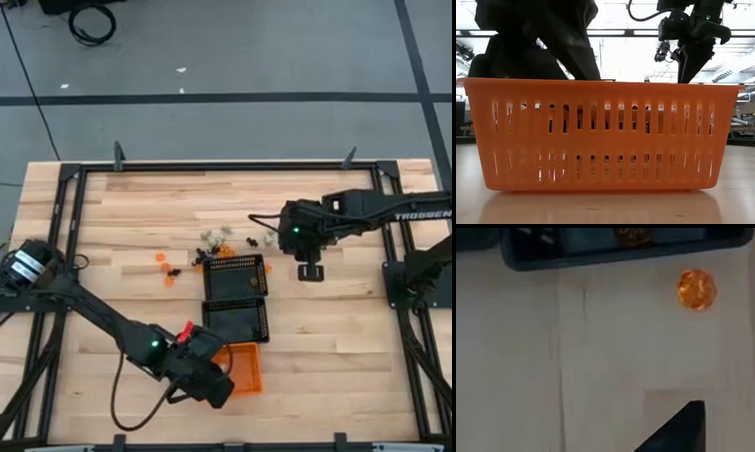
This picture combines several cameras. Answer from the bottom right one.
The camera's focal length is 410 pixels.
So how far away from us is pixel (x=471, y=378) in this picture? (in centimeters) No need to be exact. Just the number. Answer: 25
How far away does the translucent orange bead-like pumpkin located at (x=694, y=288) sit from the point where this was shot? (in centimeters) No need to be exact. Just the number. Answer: 23
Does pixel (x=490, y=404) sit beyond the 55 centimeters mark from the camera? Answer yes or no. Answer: no
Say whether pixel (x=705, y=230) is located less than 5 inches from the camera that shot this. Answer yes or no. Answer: no
